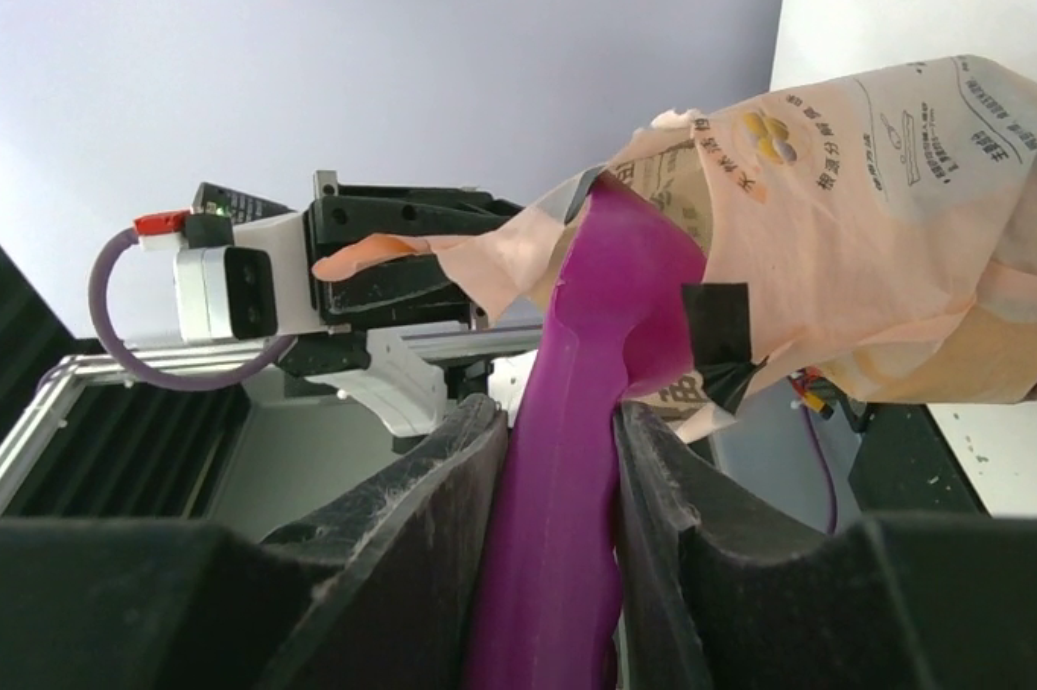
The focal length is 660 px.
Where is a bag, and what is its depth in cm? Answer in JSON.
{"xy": [951, 230], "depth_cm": 19.8}
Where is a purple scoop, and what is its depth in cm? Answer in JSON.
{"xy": [615, 333], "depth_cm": 14.6}
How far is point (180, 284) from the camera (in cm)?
28.4
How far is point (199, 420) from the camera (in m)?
3.646
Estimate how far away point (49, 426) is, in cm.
89.8
